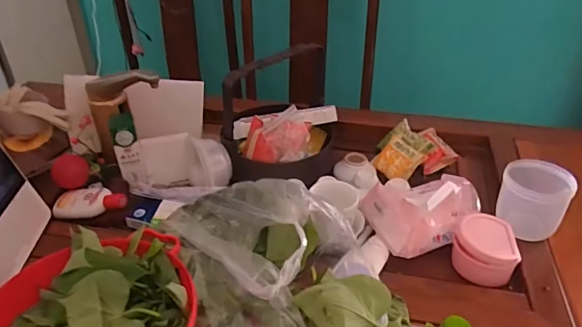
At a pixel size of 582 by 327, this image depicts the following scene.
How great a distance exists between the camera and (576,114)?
1.415 m

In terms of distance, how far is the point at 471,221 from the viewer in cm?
63.9

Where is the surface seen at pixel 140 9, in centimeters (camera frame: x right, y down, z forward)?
(-55.0, -56.1, 166.2)

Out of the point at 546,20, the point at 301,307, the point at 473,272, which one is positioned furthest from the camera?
the point at 546,20

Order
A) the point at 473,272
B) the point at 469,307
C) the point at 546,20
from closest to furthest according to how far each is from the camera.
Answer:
the point at 469,307
the point at 473,272
the point at 546,20

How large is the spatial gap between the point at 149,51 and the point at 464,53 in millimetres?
1151

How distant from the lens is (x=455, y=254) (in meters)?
0.651

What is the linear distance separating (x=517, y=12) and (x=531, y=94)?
26.4cm

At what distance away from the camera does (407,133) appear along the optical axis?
87.2cm

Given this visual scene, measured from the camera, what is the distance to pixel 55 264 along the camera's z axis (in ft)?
1.676

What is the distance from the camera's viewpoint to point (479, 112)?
158.6 cm

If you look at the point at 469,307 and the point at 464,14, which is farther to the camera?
the point at 464,14

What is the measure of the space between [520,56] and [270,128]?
3.530 ft

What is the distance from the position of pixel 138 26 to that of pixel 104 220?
3.648ft

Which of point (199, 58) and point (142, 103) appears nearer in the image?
point (142, 103)

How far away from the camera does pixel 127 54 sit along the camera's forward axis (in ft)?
5.468

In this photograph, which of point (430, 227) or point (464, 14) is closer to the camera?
point (430, 227)

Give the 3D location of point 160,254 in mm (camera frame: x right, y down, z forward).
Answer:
(-147, 103, 513)

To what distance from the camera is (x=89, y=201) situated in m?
0.754

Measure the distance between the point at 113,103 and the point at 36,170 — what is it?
0.616 feet

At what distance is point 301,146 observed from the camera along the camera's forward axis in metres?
0.832

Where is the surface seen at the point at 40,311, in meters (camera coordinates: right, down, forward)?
(-0.271, 0.160, 0.493)

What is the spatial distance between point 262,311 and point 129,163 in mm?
437
